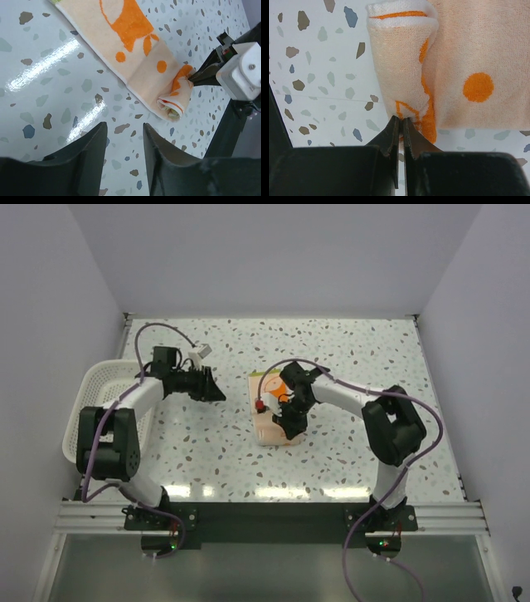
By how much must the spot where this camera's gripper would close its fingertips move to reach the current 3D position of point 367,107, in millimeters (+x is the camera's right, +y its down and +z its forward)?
(-39, -10, 35)

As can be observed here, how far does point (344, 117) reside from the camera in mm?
200

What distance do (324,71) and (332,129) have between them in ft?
0.256

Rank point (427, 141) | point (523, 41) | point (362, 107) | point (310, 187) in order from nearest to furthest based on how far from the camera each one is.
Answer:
1. point (310, 187)
2. point (427, 141)
3. point (523, 41)
4. point (362, 107)

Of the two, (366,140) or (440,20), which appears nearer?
(440,20)

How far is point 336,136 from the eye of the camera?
0.216 metres

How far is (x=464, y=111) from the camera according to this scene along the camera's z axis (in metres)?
0.149

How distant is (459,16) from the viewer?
4.82 inches

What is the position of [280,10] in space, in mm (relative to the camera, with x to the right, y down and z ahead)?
(-129, -94, 167)

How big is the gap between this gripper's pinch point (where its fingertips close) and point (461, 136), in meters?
0.068

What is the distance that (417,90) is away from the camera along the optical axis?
0.410ft

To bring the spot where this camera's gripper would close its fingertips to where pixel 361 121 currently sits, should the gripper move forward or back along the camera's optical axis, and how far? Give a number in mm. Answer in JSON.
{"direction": "forward", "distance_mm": 46}

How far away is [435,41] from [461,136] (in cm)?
9.9

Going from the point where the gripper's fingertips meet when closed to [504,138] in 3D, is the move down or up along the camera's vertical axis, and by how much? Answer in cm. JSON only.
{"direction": "down", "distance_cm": 1.9}

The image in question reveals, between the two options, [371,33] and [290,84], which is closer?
[371,33]

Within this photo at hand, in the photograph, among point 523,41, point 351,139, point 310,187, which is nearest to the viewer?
point 310,187

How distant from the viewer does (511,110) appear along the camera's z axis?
138 mm

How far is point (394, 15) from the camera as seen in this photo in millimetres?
96

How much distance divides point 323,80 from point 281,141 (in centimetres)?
14.8

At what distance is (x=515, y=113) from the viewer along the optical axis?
13.8 cm

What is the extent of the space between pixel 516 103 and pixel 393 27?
0.119 m

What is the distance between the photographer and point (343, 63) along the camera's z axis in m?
0.171

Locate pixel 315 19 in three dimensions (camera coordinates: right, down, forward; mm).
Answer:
(-89, -82, 160)

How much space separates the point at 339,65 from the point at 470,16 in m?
0.134

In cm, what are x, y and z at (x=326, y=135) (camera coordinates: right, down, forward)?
(-10.5, 4.8, 22.1)

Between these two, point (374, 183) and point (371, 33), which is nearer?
point (374, 183)

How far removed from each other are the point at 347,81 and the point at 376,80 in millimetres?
35
